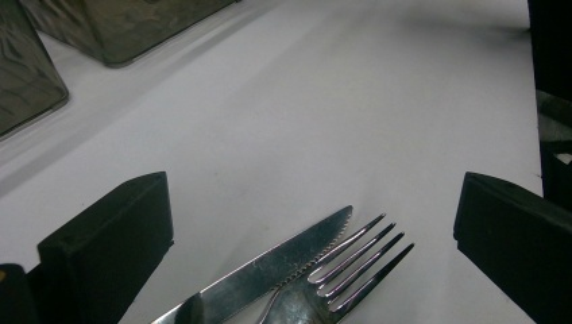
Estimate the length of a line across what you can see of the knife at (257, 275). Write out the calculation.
Real size ~ 1.4 cm
Edge pixels: (249, 261), (267, 291)
Size in pixels = sqrt((267 - 249)**2 + (291 - 261)**2) = 35 px
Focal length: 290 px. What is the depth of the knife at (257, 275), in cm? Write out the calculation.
Distance from the camera = focal length * real size / size in pixels = 290 * 1.4 / 35 = 11.6 cm
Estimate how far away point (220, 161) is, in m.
0.157
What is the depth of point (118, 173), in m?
0.144
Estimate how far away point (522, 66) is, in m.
0.266
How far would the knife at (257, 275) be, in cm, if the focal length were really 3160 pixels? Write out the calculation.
Distance from the camera = focal length * real size / size in pixels = 3160 * 1.4 / 35 = 126.4 cm
